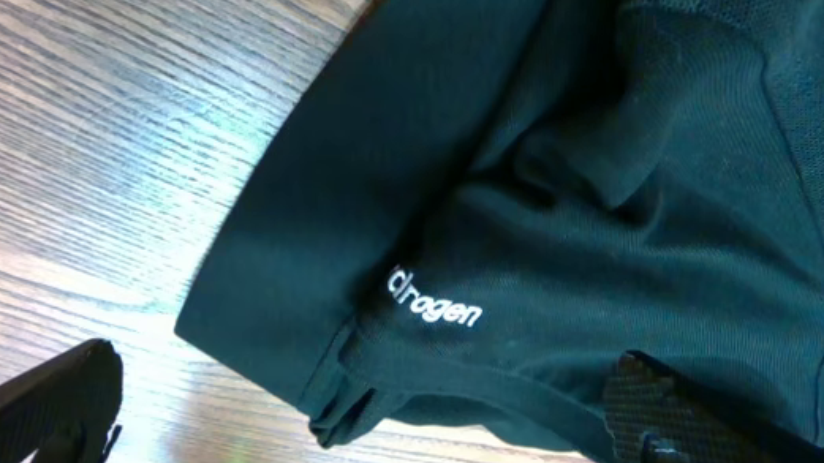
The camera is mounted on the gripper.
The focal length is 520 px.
Camera view: the black fabric at (x=598, y=171) left or right of the gripper?
Right
How should the TCP move vertically in its camera image, up or down, to point straight at the black fabric at (x=598, y=171)?
Up
How far in the gripper's pointing direction does the black fabric at (x=598, y=171) lie beyond the fingertips (inches)? Roughly is fine.
2in
